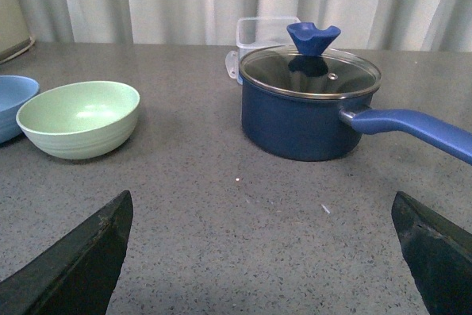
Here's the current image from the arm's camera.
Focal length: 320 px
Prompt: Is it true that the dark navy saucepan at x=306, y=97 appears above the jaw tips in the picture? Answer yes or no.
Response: Yes

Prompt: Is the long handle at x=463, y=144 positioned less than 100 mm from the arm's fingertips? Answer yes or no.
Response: No

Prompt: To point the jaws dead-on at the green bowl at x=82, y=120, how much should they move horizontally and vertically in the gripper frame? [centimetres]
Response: Left by 21.2 cm and down by 13.7 cm

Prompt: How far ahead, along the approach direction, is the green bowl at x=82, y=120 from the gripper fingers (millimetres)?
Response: 303 mm

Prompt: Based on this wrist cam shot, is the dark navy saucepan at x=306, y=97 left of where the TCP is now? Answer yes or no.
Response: No

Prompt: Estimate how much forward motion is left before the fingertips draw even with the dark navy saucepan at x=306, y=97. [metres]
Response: 0.221 m

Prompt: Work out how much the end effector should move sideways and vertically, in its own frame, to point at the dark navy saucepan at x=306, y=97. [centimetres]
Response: Right by 6.9 cm and down by 6.5 cm

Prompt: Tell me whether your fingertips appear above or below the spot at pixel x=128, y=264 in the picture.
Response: Above

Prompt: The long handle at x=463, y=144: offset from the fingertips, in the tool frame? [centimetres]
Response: Right by 16.8 cm, down by 5.9 cm and forward by 12.3 cm

